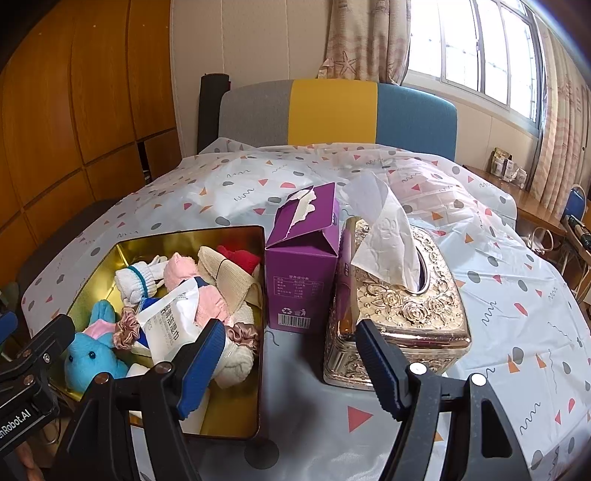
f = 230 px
Check whether the distance from the camera to the surface at (450, 325) is below 20 cm.
Options: No | Yes
Yes
which is nearer, the surface at (236, 67) or the surface at (370, 123)
Options: the surface at (370, 123) | the surface at (236, 67)
the surface at (370, 123)
Estimate how far from the lens the surface at (321, 68) is.
Options: 140.6 cm | 93.7 cm
93.7 cm
How much is the distance from the surface at (450, 325) to the surface at (236, 67)?
Options: 700.8 cm | 149.4 cm | 323.6 cm
149.4 cm
Looking at this photo, would you say the surface at (212, 247) is nearer to the camera than the surface at (229, 306)?
Options: No | Yes
No
Find the depth of the surface at (278, 266).
Options: 19.3 cm | 10.0 cm
19.3 cm
